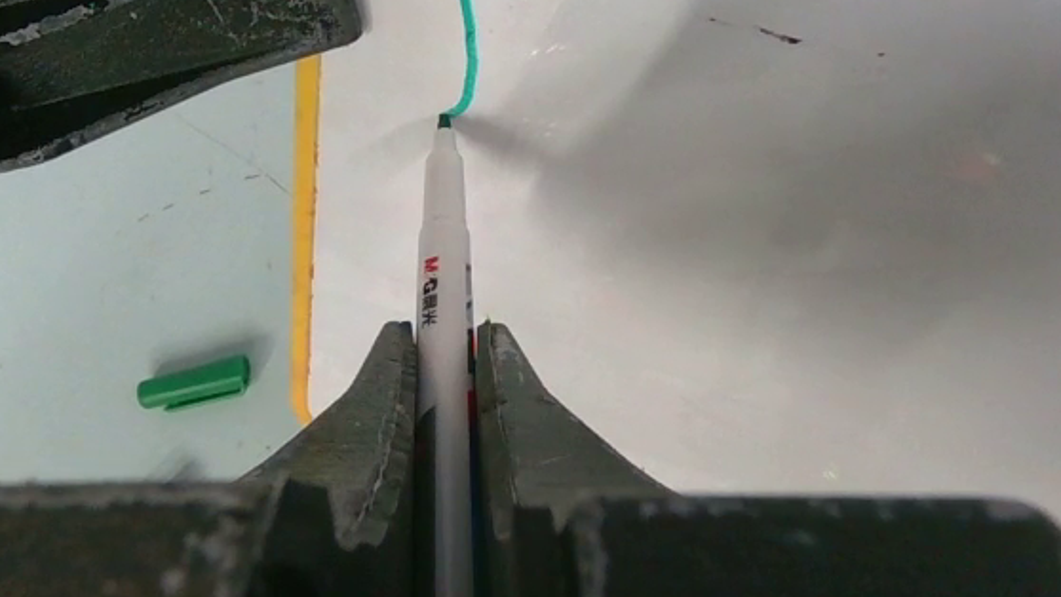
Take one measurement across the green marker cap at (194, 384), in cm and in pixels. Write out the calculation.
Actual size ~ 4.3 cm
Endpoints: (137, 399), (249, 371)
Size in pixels = sqrt((249 - 137)**2 + (399 - 371)**2) = 115 px
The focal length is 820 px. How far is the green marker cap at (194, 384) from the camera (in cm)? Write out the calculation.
Distance = focal length * actual size / size in pixels = 820 * 4.3 / 115 = 30.7 cm
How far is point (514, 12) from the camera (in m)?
0.161
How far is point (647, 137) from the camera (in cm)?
16.8
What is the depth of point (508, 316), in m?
0.212
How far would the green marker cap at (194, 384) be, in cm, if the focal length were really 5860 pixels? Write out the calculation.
Distance = focal length * actual size / size in pixels = 5860 * 4.3 / 115 = 219.1 cm
